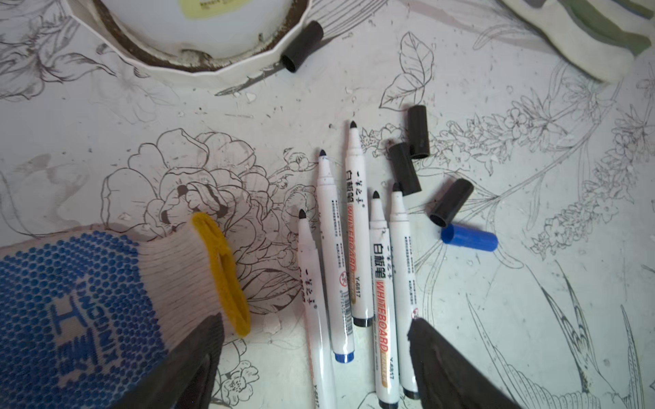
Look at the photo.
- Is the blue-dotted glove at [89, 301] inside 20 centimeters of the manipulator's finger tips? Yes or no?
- Yes.
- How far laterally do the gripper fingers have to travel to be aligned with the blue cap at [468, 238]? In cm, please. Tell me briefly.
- 10.7 centimeters to the right, more or less.
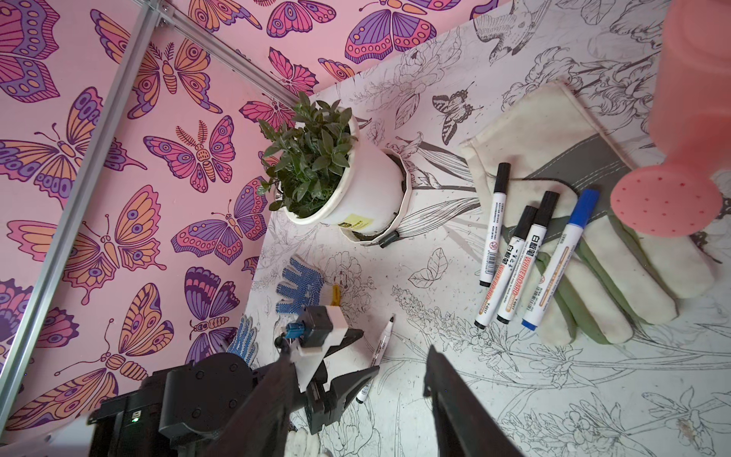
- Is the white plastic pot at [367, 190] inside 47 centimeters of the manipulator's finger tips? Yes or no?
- Yes.
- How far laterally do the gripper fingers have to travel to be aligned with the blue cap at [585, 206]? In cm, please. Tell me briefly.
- 21.8 centimeters to the right, more or less.
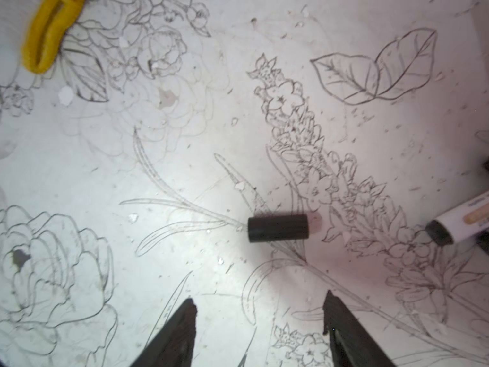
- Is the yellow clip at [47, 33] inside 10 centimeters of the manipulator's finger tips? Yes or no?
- No.
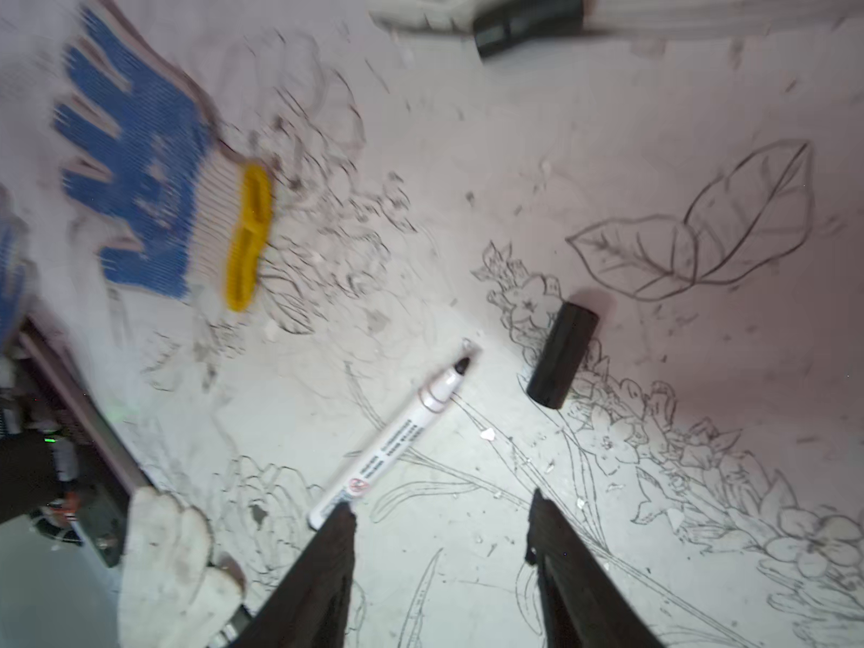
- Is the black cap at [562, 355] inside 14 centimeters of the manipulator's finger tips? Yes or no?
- Yes.
